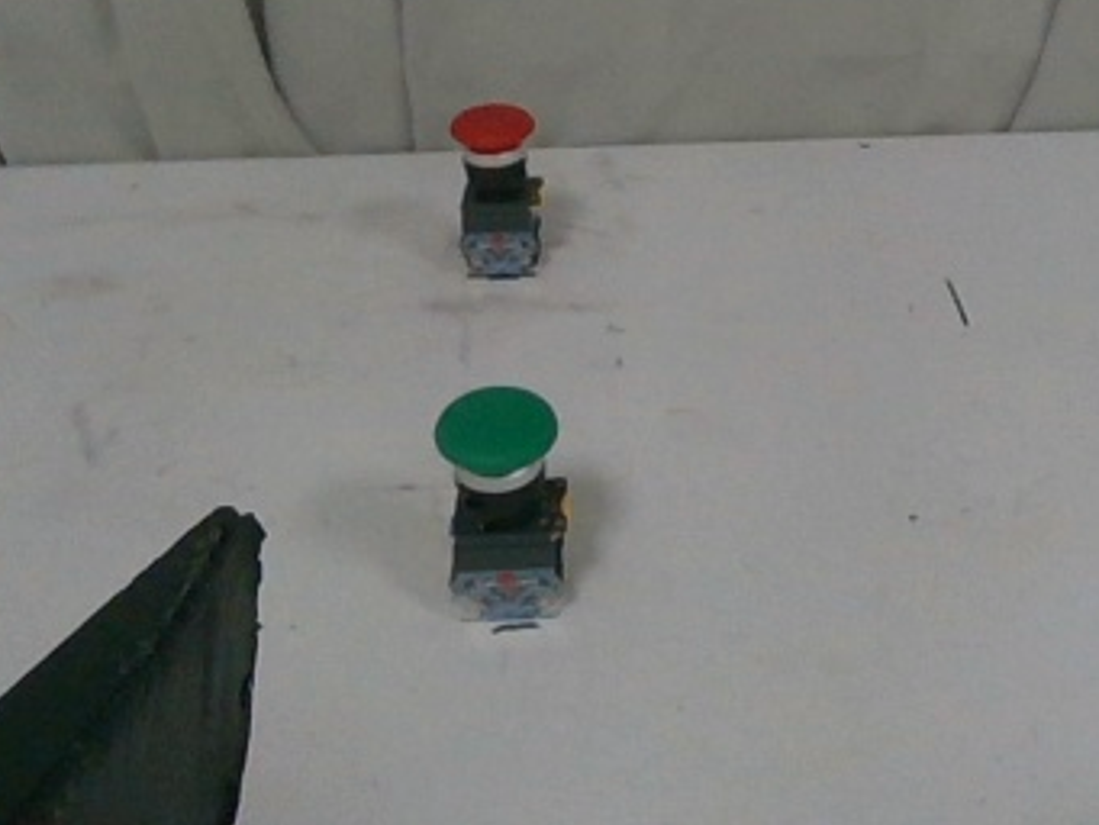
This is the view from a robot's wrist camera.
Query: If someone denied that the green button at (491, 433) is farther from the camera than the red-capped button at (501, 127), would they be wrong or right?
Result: right
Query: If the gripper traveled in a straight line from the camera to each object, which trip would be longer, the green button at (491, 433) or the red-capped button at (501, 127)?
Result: the red-capped button
